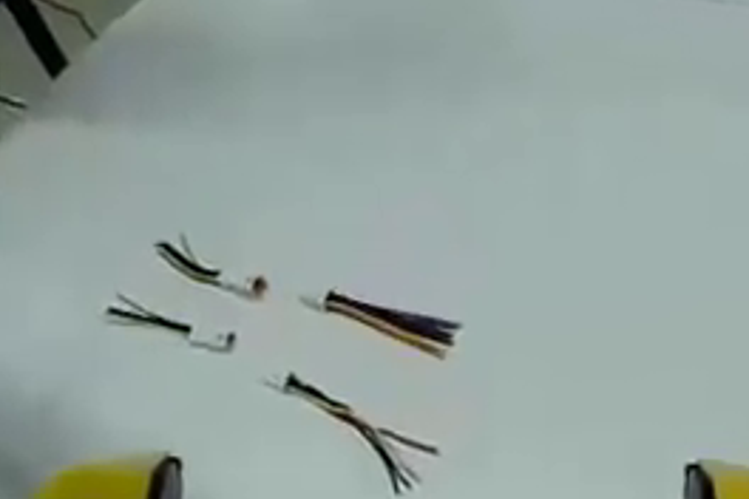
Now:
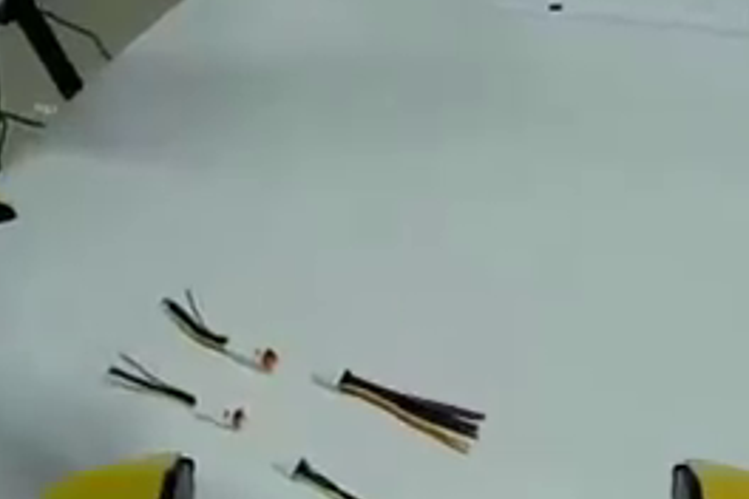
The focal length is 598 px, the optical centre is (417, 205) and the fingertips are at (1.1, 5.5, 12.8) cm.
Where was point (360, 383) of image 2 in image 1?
[344, 301]
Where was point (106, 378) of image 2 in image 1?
[104, 317]
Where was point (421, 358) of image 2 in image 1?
[406, 280]
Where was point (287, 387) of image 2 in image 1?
[277, 309]
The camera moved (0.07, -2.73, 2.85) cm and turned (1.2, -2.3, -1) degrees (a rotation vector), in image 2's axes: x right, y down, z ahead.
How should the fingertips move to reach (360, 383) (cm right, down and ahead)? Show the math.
Match in image 1: (344, 301)
Lens distortion: small
Corrected for the turn = (344, 301) rotated by (-1.2, 2.3, 1) degrees = (366, 312)
Parallax in y = 312 − 383 = -71 px
Pixels from centre = 312 − 205 = 107 px
Depth = (focal length × move down − pixels from centre × move ahead) / parallax = (598 × (-2.73) − 107 × 2.85) / (-71) = (-1632.54 − 304.95) / (-71) = -1937.49 / (-71) = 27.3 cm
Right of the camera ≈ -2.7 cm
Down from the camera ≈ 8.5 cm
From the fingertips = (right, down, depth) − fingertips = (-2.7, 8.5, 27.3) − (1.1, 5.5, 12.8) = (-3.8, 3.0, 14.5) cm
Between the fingers? no
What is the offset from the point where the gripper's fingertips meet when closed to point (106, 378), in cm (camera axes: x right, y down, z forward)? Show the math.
Match in image 1: (104, 317)
Lens distortion: too large to triangulate
Depth ≈ 30.0 cm
Right of the camera ≈ -17.9 cm
Down from the camera ≈ 10.0 cm
From the fingertips = (right, down, depth) − fingertips = (-17.9, 10.0, 30.0) − (1.1, 5.5, 12.8) = (-19.0, 4.5, 17.2) cm
Between the fingers? no
